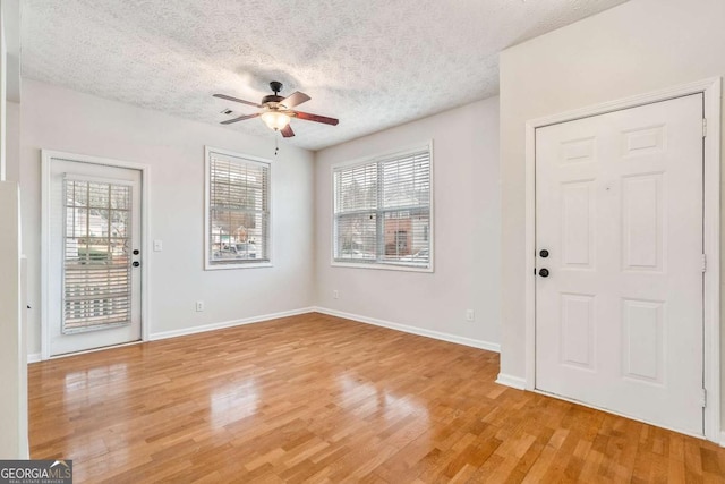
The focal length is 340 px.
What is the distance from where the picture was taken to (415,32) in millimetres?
2584

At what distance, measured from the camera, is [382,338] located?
4.18m

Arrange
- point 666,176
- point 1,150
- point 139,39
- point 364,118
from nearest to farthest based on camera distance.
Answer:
point 1,150 → point 666,176 → point 139,39 → point 364,118

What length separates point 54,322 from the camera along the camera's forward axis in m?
3.48

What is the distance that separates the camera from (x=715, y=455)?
6.11ft

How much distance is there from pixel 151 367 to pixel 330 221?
3182 mm

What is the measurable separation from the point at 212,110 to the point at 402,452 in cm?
403

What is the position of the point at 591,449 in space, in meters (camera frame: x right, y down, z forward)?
(1.29, 1.17, 1.92)

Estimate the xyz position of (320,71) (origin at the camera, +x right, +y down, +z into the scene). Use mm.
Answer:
(-391, -1566, 3148)

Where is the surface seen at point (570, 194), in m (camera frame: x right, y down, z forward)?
(1.54, -0.35, 2.53)

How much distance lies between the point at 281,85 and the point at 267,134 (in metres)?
1.73

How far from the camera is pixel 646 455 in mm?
1864

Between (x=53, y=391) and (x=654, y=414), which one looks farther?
(x=53, y=391)

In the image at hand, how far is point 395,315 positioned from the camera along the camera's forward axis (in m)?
4.62

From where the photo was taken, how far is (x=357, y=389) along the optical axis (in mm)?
2715

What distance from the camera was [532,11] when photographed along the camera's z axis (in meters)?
2.37

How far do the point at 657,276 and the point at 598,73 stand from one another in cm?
144

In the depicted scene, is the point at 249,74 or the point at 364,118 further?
the point at 364,118

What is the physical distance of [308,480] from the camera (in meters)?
1.68

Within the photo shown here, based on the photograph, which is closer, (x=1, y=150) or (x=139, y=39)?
(x=1, y=150)

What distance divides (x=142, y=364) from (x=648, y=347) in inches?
162

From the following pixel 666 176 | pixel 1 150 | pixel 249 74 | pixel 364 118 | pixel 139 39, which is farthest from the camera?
pixel 364 118

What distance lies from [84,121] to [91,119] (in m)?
0.07
